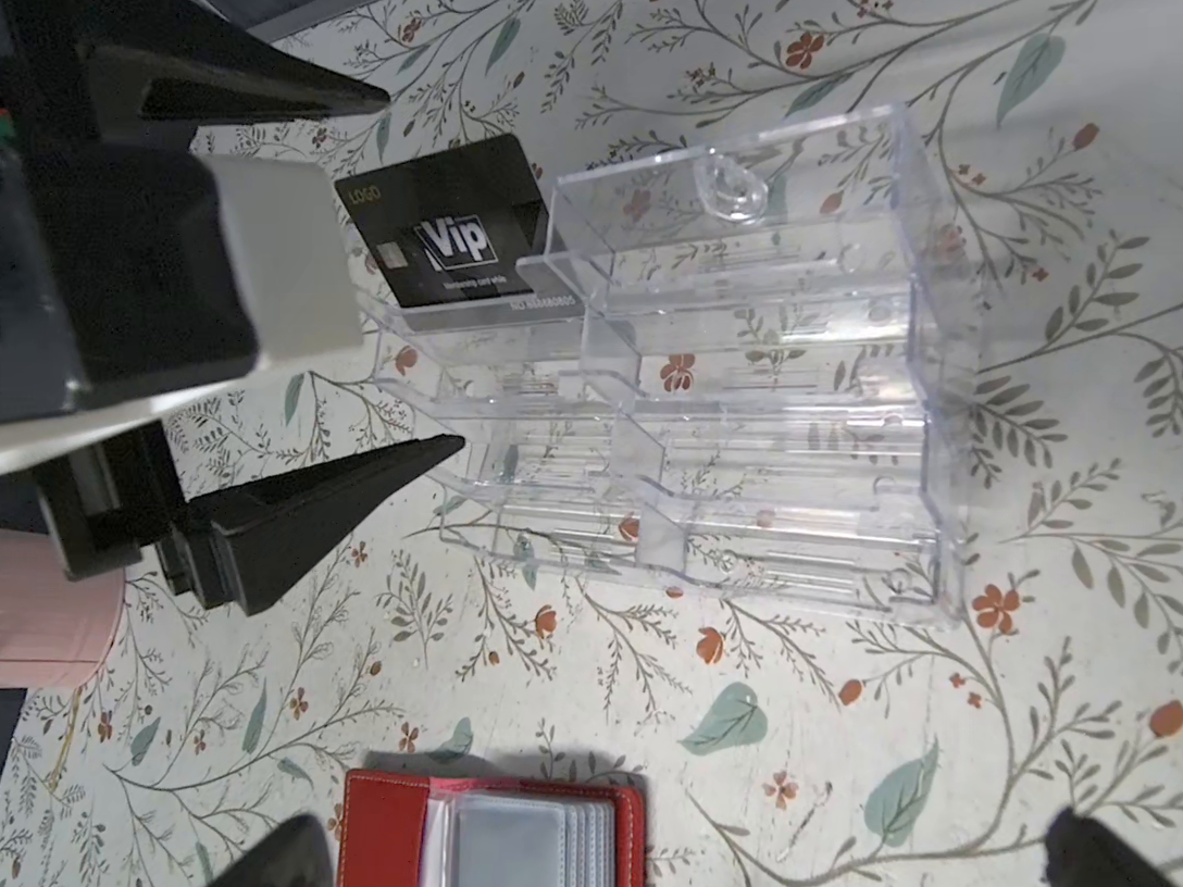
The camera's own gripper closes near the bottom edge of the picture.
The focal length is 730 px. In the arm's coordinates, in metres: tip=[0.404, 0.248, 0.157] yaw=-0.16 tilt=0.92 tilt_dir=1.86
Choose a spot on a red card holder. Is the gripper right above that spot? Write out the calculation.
Red card holder: at (387, 799)
Going straight down, the gripper lands at: (948, 786)
Error right in the image ≈ -0.233 m
Error up in the image ≈ -0.013 m
Image right, in the arm's axes = (cos(yaw), sin(yaw)) = (cos(-0.16), sin(-0.16)) = (0.987, -0.159)
Image up, in the arm's axes = (-sin(yaw), cos(yaw)) = (0.159, 0.987)
Move = error right · image right + error up · image up = -0.233 · (0.987, -0.159) + (-0.013) · (0.159, 0.987) = (-0.232, 0.024) m
Target = tip + move = (0.404, 0.248) + (-0.232, 0.024) = (0.172, 0.272) m
Length of the move = √((-0.232)² + 0.024²) = 0.233 m
Lined up (within 0.02 m)? 0.233 ≥ 0.02, so no
